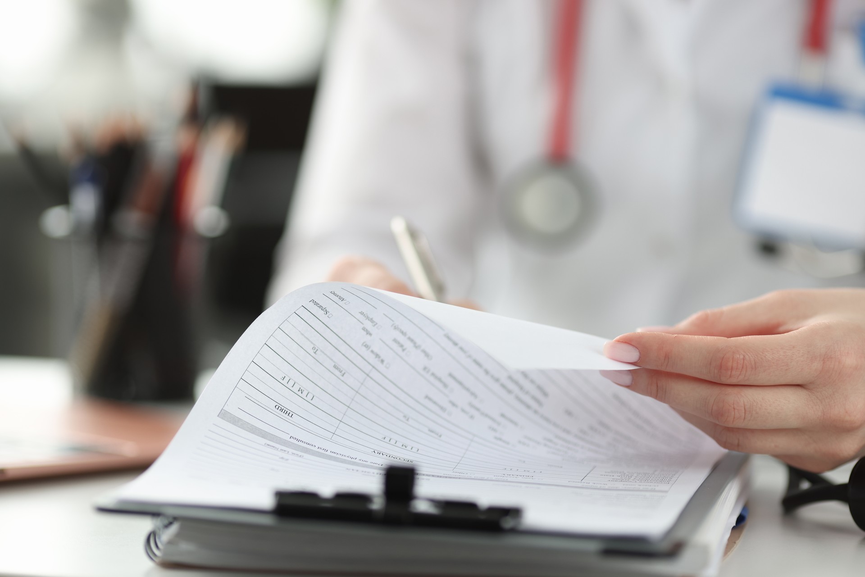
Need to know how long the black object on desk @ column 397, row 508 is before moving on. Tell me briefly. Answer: 0.085 metres or so.
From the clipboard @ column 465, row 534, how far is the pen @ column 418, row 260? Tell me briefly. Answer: That's roughly 0.230 metres.
